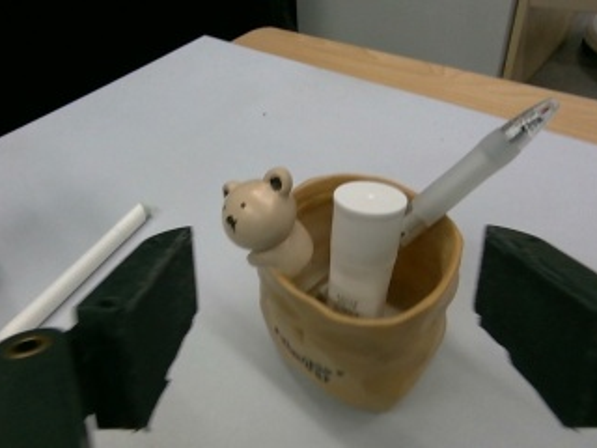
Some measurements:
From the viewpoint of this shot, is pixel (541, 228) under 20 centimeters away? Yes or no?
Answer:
No
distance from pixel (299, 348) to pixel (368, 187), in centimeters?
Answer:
7.0 centimeters
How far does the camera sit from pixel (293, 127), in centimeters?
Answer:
35.2 centimeters
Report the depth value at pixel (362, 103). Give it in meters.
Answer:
0.363 meters
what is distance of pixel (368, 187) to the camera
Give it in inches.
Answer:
5.5 inches
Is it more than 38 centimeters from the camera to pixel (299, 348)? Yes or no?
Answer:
No
